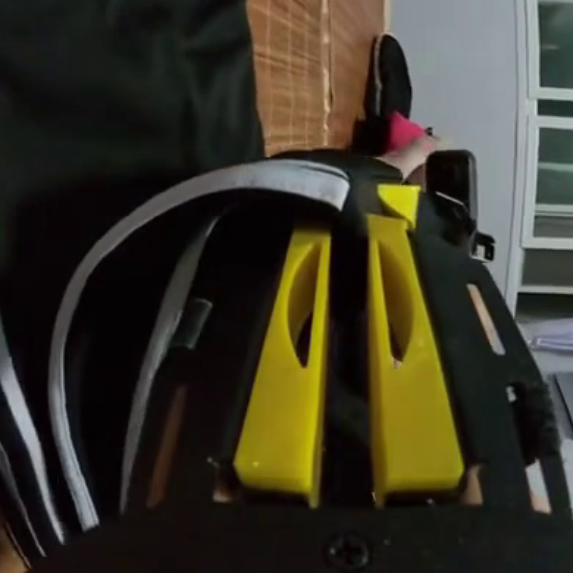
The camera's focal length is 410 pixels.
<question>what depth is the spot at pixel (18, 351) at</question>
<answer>7.5 inches</answer>
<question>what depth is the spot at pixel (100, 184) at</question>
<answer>8.9 inches</answer>
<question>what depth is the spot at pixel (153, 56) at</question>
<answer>9.5 inches</answer>
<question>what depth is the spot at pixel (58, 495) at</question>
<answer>8.1 inches</answer>
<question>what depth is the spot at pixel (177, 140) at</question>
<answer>10.9 inches</answer>
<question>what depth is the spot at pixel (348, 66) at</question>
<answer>31.6 inches</answer>
